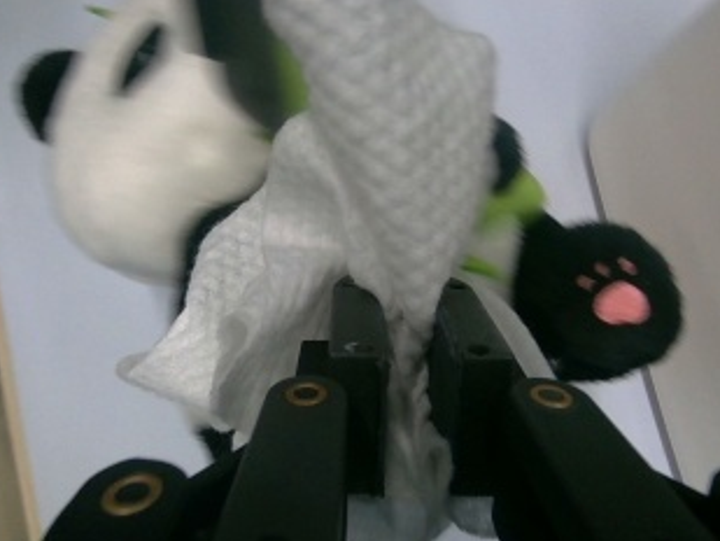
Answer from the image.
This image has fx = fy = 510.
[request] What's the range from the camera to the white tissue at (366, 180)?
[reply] Around 0.08 meters
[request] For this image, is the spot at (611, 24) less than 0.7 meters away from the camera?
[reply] Yes
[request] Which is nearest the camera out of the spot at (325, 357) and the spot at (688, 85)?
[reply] The spot at (325, 357)
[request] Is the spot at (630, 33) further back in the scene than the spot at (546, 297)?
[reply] Yes
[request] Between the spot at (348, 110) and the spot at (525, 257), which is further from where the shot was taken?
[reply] The spot at (525, 257)
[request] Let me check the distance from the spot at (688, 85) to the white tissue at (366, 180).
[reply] Around 0.21 meters
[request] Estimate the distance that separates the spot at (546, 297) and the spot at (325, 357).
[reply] Around 0.07 meters
